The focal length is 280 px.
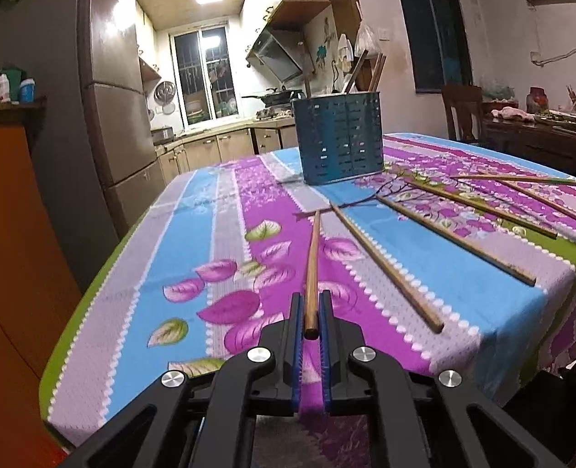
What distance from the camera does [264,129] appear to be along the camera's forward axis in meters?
2.210

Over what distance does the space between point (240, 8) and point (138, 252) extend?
12.081 feet

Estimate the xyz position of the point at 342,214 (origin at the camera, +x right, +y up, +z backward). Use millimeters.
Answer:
(63, 23, -320)

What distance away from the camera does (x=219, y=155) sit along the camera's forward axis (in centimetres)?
309.0

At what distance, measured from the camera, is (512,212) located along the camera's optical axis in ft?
0.827

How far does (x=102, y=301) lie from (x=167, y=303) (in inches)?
3.51

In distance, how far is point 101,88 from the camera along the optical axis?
0.686 metres

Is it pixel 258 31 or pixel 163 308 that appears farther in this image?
pixel 258 31

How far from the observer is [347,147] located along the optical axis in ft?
1.409

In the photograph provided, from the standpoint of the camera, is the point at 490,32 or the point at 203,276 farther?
the point at 490,32

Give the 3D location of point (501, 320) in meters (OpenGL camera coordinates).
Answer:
(0.135, -0.058, -0.136)

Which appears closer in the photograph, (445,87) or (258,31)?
(445,87)

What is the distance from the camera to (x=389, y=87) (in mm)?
1556

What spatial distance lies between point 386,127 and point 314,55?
1084 mm

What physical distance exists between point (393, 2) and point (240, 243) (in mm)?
2027

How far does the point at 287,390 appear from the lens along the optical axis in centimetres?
6.7

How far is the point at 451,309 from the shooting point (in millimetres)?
160

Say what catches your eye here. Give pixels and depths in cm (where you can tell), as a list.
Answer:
- perforated blue metal utensil holder [340, 139]: 42.2 cm
- floral-clothed counter [137, 280]: 26.9 cm
- long brown wooden chopstick [313, 262]
